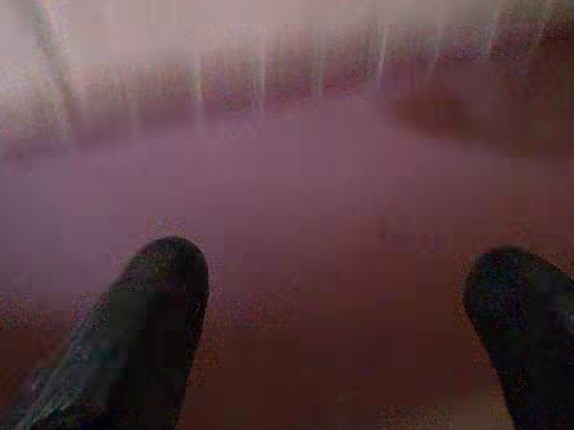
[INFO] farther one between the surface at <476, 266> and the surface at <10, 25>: the surface at <10, 25>
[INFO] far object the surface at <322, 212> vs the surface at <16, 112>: the surface at <322, 212>
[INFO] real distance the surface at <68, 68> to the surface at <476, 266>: 0.117 m
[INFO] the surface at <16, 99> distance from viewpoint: 0.138 m
